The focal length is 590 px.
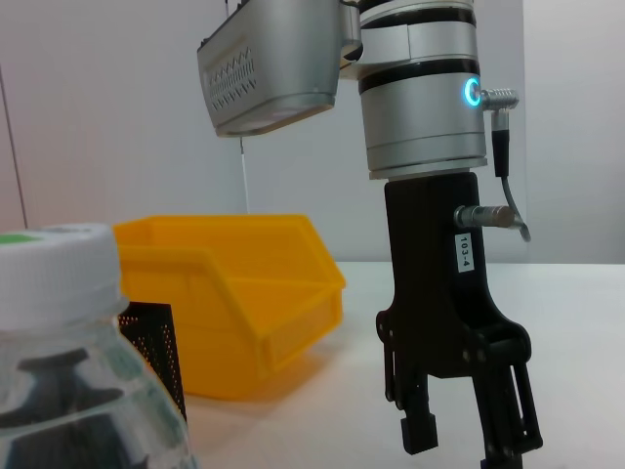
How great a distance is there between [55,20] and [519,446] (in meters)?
0.55

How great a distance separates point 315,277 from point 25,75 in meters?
0.32

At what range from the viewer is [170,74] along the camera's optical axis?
2.445 ft

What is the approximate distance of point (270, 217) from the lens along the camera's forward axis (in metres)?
0.53

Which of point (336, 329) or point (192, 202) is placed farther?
point (192, 202)

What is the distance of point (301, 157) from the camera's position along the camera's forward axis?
2.843 feet

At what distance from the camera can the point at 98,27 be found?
633 mm

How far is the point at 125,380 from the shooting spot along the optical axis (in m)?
0.13

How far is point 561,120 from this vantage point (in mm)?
2300

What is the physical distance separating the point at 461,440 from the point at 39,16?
0.52 meters

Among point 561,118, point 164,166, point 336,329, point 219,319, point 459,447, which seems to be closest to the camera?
point 459,447

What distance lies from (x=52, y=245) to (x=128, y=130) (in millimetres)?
586

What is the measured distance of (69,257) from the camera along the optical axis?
12.0cm

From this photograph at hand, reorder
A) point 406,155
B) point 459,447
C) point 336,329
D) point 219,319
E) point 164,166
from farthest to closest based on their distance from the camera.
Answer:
point 164,166, point 336,329, point 219,319, point 459,447, point 406,155

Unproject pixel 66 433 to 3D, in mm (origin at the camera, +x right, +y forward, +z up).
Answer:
(-50, 126, -41)

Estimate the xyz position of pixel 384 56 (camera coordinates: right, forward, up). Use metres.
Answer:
(0.032, 0.244, 0.074)

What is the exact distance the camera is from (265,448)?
0.38 metres

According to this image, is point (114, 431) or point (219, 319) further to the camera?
point (219, 319)

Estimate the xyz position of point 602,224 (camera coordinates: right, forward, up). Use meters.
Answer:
(1.147, 2.328, 0.050)

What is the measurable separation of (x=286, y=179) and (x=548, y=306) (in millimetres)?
423

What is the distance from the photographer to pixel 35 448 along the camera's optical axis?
12.6 centimetres

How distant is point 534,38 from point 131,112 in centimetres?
201.3

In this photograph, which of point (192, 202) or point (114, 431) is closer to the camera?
point (114, 431)
